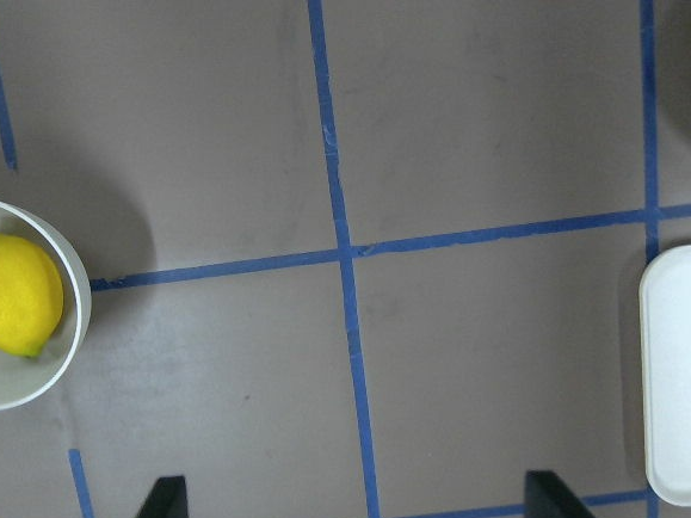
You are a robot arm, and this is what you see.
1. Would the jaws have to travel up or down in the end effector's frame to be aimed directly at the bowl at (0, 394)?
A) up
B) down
B
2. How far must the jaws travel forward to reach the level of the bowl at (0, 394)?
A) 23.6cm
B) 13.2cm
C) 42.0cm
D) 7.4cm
A
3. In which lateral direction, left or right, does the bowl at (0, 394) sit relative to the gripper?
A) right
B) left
B
